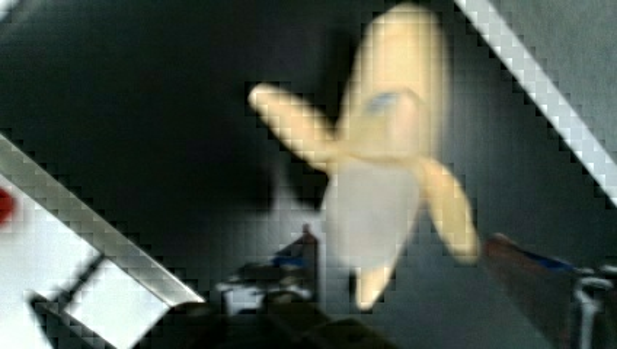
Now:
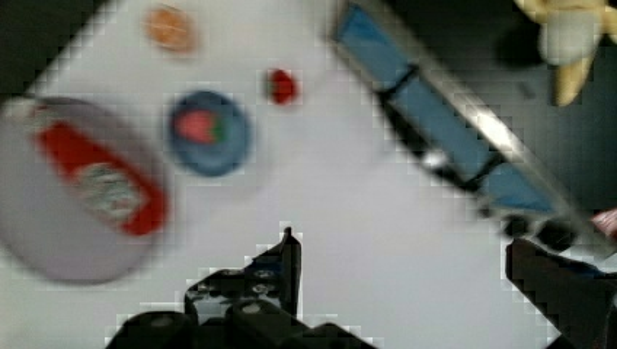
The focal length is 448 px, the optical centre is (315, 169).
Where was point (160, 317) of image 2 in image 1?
on the gripper
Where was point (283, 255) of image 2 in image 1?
on the gripper
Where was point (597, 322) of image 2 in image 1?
on the gripper
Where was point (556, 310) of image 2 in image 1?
on the gripper
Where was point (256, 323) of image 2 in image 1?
on the gripper
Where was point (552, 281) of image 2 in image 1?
on the gripper
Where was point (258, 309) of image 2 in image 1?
on the gripper
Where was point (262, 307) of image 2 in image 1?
on the gripper
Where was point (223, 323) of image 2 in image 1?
on the gripper
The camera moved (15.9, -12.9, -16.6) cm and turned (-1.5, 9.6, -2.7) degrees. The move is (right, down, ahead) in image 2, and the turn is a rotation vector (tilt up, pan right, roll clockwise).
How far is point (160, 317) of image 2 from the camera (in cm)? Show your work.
In image 1: it moves with the camera, so can't triangulate
Depth by eye ≈ 9.8 cm
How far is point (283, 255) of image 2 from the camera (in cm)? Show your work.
In image 1: it moves with the camera, so can't triangulate
Depth by eye ≈ 13.8 cm
